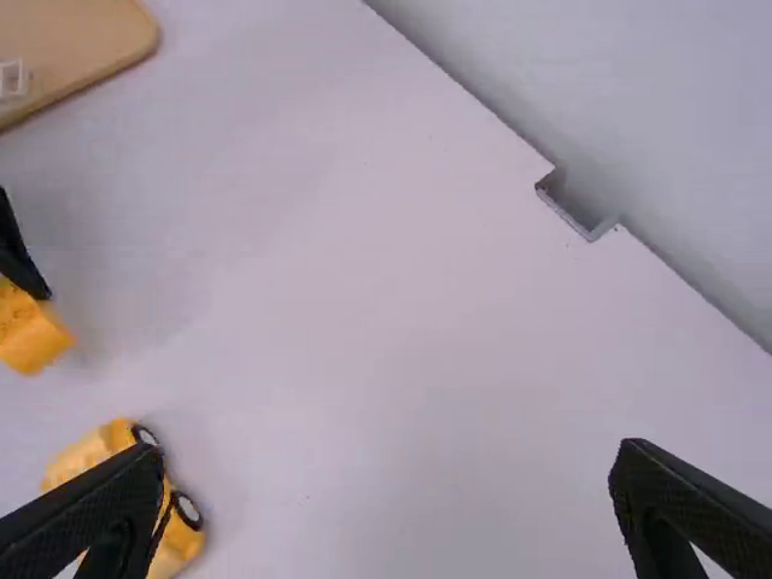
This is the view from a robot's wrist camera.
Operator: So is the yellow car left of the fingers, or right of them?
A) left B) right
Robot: A
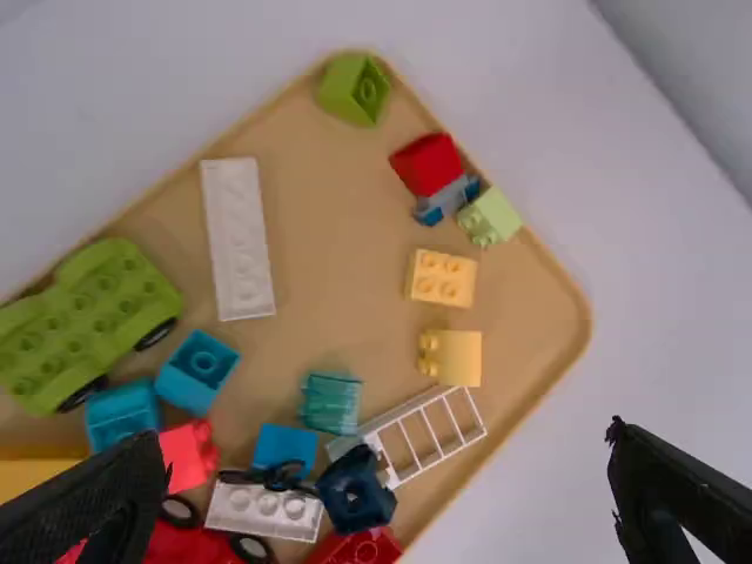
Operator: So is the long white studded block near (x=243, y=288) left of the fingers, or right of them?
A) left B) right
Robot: A
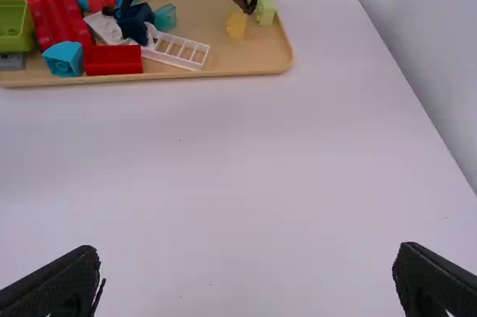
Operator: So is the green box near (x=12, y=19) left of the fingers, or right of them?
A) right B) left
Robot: B
